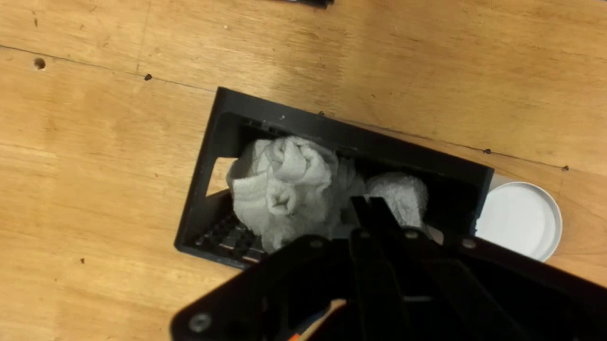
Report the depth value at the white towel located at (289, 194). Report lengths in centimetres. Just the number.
19.3
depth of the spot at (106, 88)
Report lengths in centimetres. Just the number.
29.0
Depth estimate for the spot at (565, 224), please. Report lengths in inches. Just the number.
11.7
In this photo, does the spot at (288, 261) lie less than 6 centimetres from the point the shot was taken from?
No
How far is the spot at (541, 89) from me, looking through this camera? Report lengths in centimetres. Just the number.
29.3
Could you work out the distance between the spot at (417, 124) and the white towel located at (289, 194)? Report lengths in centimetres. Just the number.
15.3
